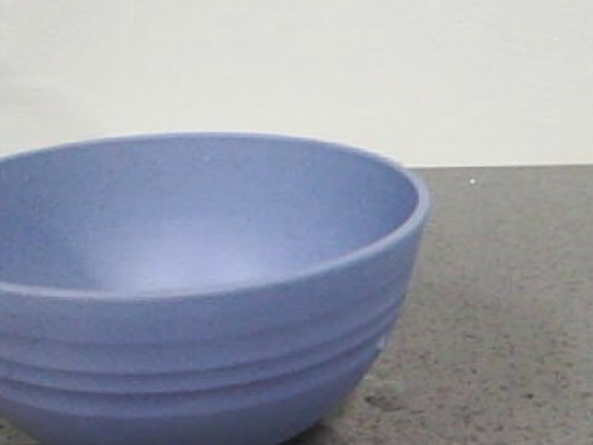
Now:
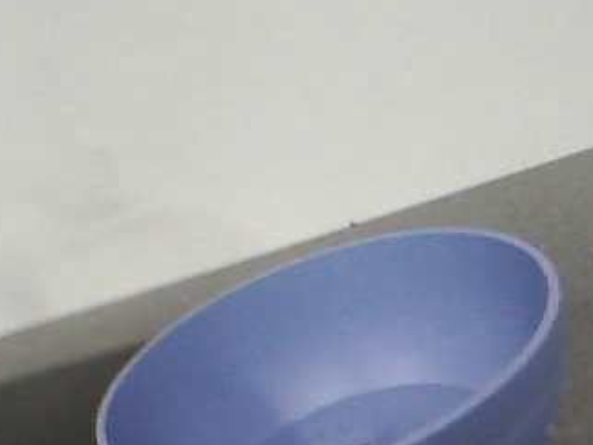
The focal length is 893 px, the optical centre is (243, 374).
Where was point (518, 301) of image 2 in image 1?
[381, 230]
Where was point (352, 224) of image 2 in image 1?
hidden
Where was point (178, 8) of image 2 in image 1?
out of view
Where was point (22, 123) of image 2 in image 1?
out of view
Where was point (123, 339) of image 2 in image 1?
out of view
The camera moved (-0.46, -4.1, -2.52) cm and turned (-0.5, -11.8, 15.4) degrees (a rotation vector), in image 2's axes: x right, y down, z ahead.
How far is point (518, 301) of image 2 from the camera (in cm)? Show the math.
Match in image 1: (381, 230)
Lens distortion: small
Corrected for the turn = (381, 230) rotated by (0.5, 11.8, -15.4) degrees = (529, 156)
Disparity in y = 156 − 301 = -145 px
Pixels from centre = 156 − 374 = -218 px
Depth = (focal length × move down − pixels from centre × move ahead) / disparity = (893 × (-4.1) − (-218) × (-2.52)) / (-145) = (-3661.3 − 549.36) / (-145) = -4210.66 / (-145) = 29.0 cm
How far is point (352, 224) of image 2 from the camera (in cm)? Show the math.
Match in image 1: hidden, so can't triangulate
Estimated depth ≈ 58.7 cm
